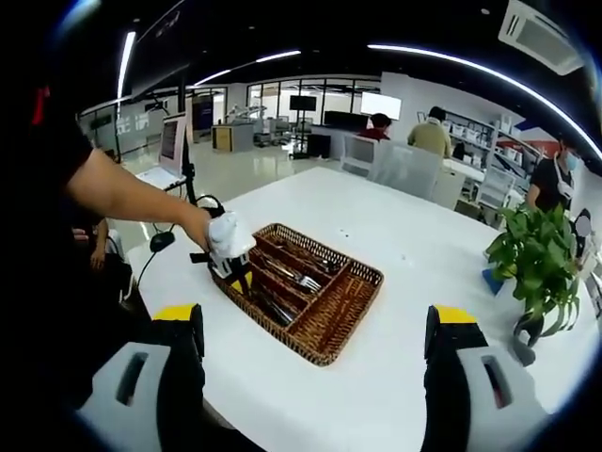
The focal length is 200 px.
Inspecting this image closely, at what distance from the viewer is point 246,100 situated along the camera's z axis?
5693 mm

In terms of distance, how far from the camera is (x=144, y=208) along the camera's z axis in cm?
25.7

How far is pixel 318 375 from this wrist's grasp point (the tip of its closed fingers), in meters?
0.262

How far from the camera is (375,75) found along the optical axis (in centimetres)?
452.9

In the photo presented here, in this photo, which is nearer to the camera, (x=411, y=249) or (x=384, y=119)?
(x=411, y=249)

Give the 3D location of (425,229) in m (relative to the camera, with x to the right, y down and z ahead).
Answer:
(0.460, 0.042, 0.717)

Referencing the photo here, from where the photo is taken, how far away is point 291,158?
179.15 inches

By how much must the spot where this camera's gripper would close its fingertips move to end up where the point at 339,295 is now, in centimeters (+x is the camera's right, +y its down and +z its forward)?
(4.9, 11.9, 30.1)

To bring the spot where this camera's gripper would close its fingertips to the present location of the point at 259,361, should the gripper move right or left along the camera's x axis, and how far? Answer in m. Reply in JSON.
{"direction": "left", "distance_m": 0.109}

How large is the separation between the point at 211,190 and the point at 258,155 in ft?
6.981

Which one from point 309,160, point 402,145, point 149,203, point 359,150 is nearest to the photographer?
point 149,203

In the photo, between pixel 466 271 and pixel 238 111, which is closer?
pixel 466 271

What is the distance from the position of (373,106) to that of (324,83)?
3497mm

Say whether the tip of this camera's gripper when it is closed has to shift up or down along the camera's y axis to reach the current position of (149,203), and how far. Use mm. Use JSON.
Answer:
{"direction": "up", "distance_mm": 82}

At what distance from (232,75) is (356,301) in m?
7.432

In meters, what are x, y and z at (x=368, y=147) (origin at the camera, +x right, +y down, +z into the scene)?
(0.611, -0.789, 2.033)

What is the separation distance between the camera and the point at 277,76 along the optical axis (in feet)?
17.246

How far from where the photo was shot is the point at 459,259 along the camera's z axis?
554 millimetres

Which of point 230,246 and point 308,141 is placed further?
point 308,141

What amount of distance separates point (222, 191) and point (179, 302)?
2813 mm

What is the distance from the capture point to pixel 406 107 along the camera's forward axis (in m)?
4.411

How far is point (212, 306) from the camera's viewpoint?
0.370m

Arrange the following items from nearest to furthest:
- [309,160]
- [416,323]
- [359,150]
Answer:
[416,323] → [359,150] → [309,160]

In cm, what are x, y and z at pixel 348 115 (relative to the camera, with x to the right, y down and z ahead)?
(94.7, -274.9, 471.0)

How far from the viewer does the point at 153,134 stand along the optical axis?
13.966ft

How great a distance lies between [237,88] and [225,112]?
943 millimetres

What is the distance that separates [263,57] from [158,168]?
4.858 metres
